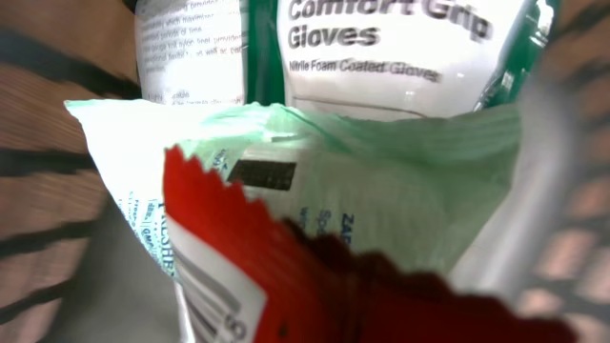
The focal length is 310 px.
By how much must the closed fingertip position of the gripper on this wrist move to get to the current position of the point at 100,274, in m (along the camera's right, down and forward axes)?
(-0.103, 0.018, 0.059)

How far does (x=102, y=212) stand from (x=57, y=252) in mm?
24

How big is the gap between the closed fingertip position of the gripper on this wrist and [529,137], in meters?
0.153

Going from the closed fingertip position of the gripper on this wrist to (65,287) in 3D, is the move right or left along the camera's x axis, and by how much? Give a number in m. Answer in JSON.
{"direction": "left", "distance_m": 0.118}

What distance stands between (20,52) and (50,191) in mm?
56

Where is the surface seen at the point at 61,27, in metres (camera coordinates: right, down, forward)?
(-0.074, -0.044, 0.093)

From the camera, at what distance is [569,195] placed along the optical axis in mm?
163

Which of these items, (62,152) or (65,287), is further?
(65,287)

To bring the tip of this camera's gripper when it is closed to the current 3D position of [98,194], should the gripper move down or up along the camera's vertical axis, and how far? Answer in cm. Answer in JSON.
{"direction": "up", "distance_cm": 2.3}

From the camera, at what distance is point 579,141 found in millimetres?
161

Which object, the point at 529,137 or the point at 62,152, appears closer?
the point at 62,152

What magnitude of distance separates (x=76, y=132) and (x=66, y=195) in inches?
1.14

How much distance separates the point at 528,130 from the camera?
167 millimetres

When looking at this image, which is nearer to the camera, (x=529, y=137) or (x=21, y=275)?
(x=21, y=275)

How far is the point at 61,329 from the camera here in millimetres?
155

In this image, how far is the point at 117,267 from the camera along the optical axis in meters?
0.155

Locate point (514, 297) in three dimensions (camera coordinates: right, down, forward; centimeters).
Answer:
(11.4, 6.9, 16.7)

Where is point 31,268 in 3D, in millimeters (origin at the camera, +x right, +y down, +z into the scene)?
(-115, 40, 129)

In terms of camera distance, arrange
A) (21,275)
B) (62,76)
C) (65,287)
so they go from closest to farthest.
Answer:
(62,76)
(21,275)
(65,287)

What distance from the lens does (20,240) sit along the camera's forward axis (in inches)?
4.60

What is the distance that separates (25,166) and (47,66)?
0.035m

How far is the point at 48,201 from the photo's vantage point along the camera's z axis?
0.120m

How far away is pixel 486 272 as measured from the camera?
173 mm

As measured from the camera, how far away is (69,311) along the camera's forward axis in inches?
6.09

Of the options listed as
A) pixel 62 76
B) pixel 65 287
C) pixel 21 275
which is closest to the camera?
pixel 62 76

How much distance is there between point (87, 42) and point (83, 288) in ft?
0.396

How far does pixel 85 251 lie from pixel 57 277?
0.016m
